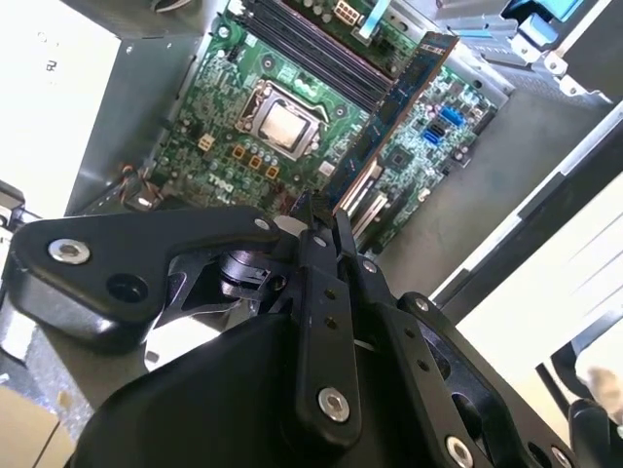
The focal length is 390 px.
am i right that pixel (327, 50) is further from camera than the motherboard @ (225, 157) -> no
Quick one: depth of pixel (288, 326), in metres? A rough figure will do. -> It's about 0.09 metres away.
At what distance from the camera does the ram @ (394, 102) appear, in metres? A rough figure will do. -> I'd estimate 0.15 metres.
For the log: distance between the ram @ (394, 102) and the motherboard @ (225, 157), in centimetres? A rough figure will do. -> My estimate is 25 centimetres.
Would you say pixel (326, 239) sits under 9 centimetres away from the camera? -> no
